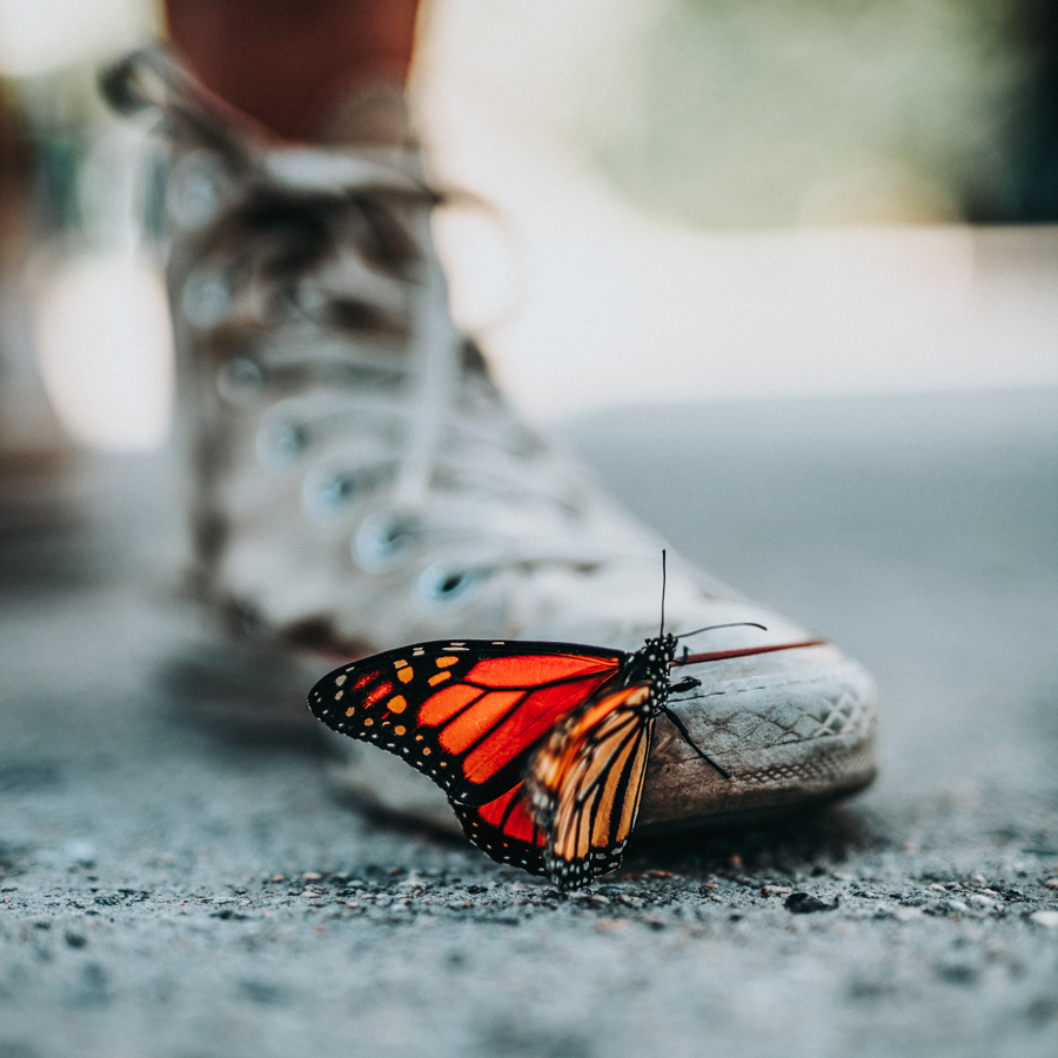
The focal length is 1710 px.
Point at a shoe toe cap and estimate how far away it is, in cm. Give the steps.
Position in the image: (763, 738)
Edge pixels: (643, 790), (876, 691)
Apparent size = √((876 - 643)² + (790 - 691)²) = 253 px
Physical size ≈ 4.0 cm
Distance = focal length · physical size / apparent size = 1710 · 4.0 / 253 = 27.0 cm
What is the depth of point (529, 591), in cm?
31.0
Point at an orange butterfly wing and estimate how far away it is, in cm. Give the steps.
Position in the image: (462, 705)
Edge pixels: (319, 717), (617, 670)
Apparent size = √((617 - 319)² + (717 - 670)²) = 302 px
Physical size ≈ 4.6 cm
Distance = focal length · physical size / apparent size = 1710 · 4.6 / 302 = 26.0 cm
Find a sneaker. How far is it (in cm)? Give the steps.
Position in the image: (424, 468)
Edge pixels: (107, 86), (759, 809)
Apparent size = √((759 - 107)² + (809 - 86)²) = 974 px
Physical size ≈ 21.3 cm
Distance = focal length · physical size / apparent size = 1710 · 21.3 / 974 = 37.4 cm
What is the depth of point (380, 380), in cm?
39.7
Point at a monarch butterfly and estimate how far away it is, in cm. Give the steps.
Position in the image: (524, 738)
Edge pixels: (309, 703), (725, 774)
Apparent size = √((725 - 309)² + (774 - 703)²) = 422 px
Physical size ≈ 6.4 cm
Distance = focal length · physical size / apparent size = 1710 · 6.4 / 422 = 25.9 cm
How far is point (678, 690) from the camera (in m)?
0.269
